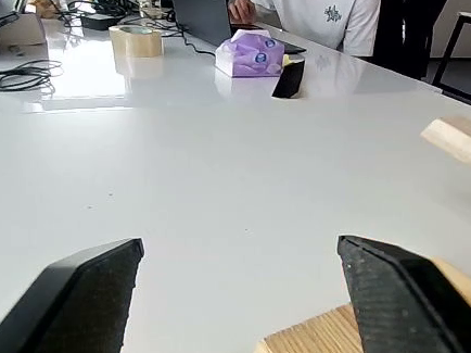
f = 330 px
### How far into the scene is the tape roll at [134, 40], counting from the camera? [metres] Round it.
0.73 m

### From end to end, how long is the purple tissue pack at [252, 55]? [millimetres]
142 mm

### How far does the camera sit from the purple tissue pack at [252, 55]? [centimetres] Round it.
66 cm

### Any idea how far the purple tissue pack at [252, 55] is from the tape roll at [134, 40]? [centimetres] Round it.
28 cm

